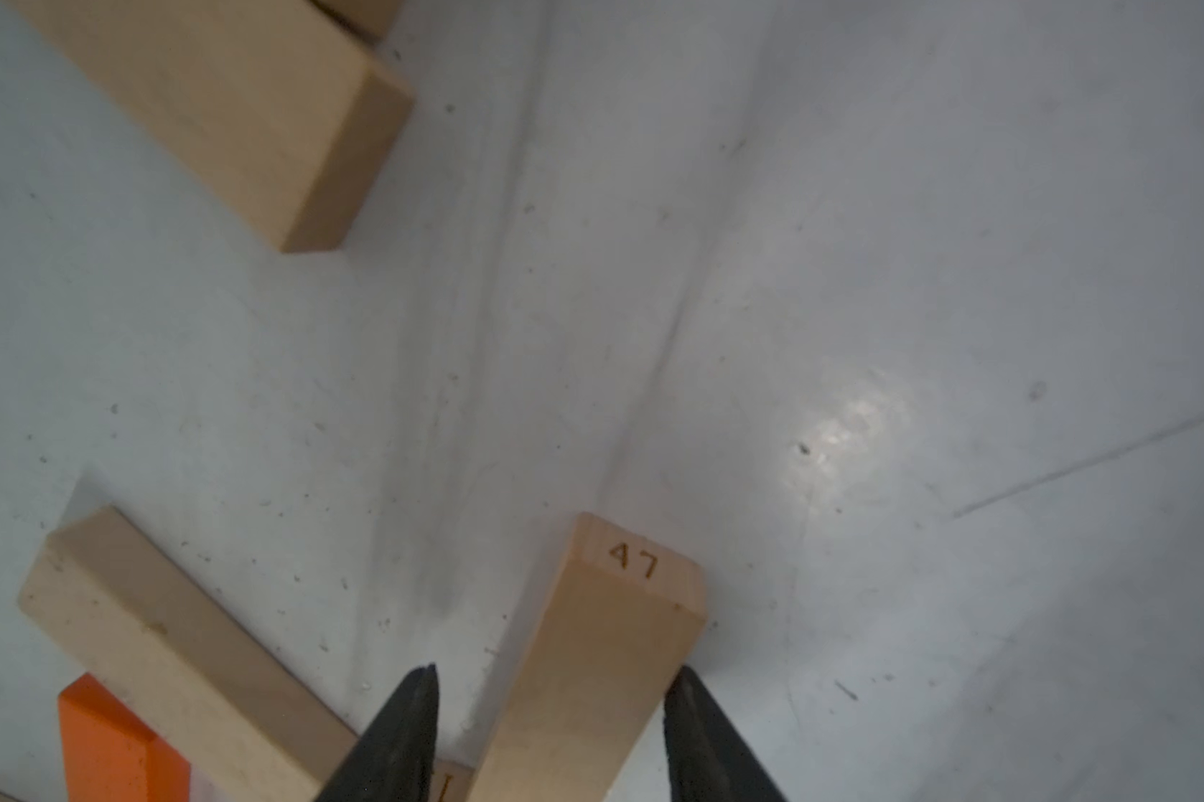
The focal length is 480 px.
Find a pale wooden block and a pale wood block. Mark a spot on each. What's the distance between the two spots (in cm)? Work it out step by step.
Pale wooden block: pixel (107, 595), depth ≈ 11.0 cm
Pale wood block: pixel (624, 613), depth ≈ 8.2 cm
Offset in the image plane ≈ 11.4 cm
Depth offset = 11.0 - 8.2 = 2.8 cm
Straight-line distance = √(offset in the image plane² + depth offset²) = √(11.4² + 2.8²) = 11.7 cm
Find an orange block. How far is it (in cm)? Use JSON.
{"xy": [126, 775], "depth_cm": 13.3}
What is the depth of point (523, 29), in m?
0.071
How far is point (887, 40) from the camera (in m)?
0.062
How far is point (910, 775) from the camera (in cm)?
9.5
